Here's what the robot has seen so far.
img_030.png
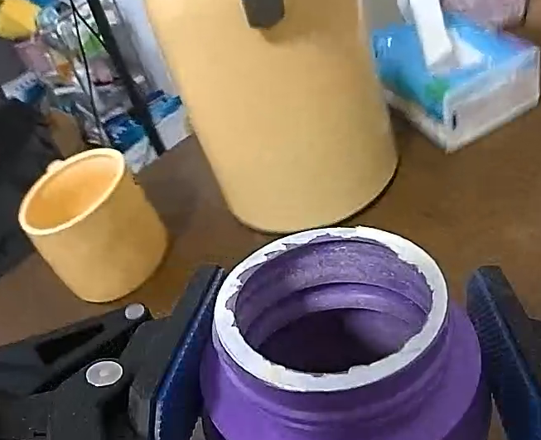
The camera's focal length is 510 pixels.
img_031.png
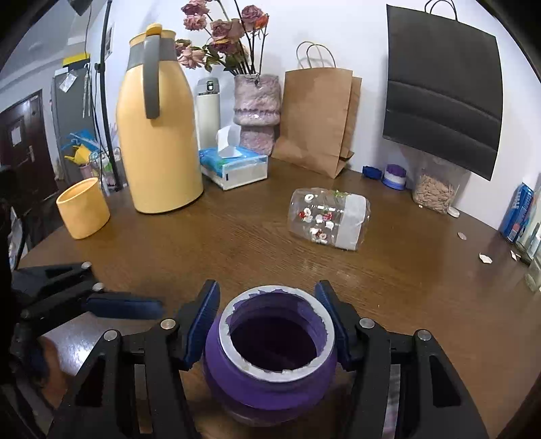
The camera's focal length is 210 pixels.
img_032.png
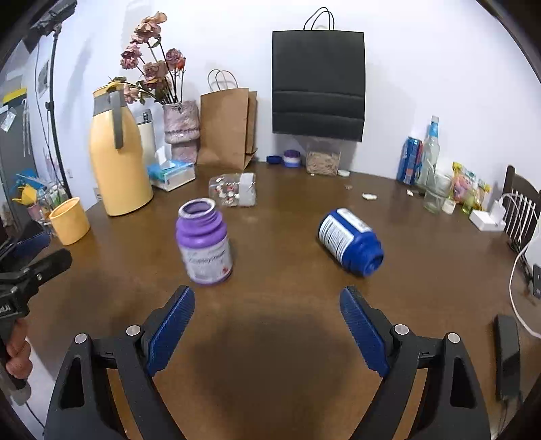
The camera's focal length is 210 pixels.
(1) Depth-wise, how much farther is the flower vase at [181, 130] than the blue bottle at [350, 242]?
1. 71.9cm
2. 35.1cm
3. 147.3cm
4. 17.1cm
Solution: 2
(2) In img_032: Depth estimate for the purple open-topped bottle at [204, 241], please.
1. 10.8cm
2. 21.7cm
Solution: 2
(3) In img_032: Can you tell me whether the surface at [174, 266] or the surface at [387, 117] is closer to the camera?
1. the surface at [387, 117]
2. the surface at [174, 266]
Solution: 2
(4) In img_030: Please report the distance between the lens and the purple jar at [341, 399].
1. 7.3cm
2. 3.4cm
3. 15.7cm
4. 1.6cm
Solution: 1
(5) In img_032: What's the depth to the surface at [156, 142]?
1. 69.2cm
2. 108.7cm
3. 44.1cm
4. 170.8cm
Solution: 1
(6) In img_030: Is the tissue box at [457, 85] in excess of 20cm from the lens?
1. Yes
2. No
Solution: 1
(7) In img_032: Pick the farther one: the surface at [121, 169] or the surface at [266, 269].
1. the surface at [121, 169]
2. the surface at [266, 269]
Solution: 1
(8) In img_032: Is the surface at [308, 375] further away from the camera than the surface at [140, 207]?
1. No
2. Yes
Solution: 1
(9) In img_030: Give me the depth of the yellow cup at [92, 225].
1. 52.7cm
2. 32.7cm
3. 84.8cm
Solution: 2
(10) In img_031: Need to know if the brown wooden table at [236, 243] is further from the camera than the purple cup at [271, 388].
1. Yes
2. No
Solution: 1
